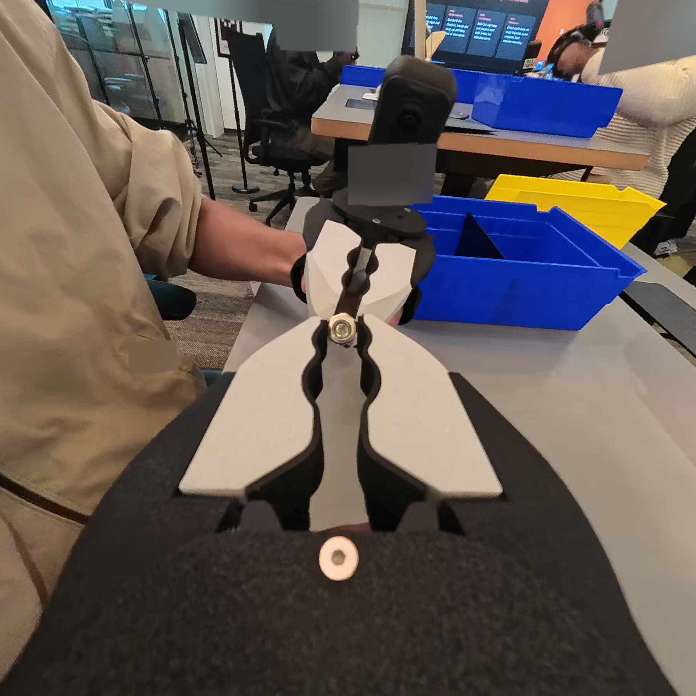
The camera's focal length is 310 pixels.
Of the yellow bin seen at [574, 200] and the blue bin seen at [534, 289], nearest the camera position is the blue bin.
Pixel [150, 461] sits 0.07 m from the camera.
The segment joining pixel [17, 611] and the blue bin seen at [534, 289] has a length of 0.54 m.
Looking at the nut seen at [342, 328] and pixel [376, 24], the one further back is pixel [376, 24].
